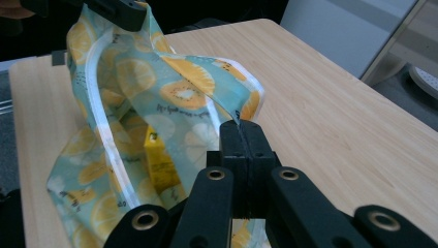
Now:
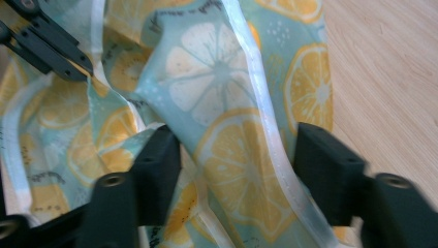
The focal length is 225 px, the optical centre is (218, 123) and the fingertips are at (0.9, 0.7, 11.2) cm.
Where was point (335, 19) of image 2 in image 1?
[271, 99]
